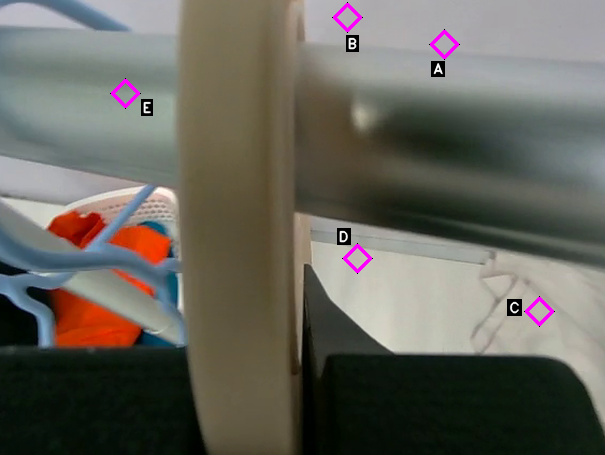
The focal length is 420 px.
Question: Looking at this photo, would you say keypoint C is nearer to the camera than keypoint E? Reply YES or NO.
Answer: NO.

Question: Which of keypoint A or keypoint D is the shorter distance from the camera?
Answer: Keypoint A is nearer the lens.

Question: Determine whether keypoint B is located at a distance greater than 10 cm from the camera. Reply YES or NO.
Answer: YES.

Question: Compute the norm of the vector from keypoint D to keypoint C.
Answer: Just about 23.2 cm.

